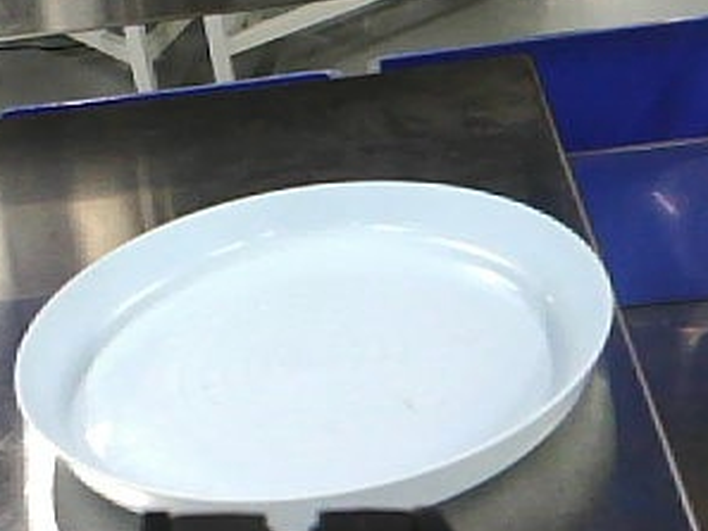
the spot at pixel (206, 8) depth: 23.3 in.
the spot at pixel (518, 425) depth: 12.0 in.
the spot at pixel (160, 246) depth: 17.0 in.
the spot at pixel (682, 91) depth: 53.8 in.
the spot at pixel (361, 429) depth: 13.4 in.
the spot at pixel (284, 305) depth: 16.0 in.
